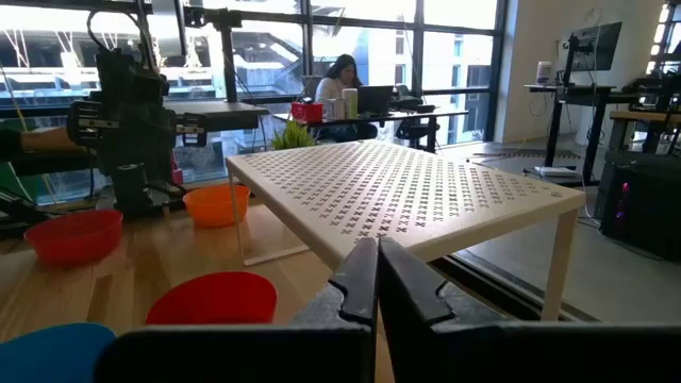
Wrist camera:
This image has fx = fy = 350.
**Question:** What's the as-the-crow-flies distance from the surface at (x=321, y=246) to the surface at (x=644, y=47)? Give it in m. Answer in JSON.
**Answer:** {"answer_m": 4.35}

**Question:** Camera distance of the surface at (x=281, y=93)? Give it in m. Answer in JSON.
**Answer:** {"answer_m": 3.45}

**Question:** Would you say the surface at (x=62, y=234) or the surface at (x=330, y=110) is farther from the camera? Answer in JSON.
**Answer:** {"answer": "surface at (x=330, y=110)"}

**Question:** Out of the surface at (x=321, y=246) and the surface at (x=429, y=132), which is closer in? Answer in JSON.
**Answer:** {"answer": "surface at (x=321, y=246)"}

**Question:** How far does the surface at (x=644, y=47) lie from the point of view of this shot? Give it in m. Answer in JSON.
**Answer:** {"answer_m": 3.22}

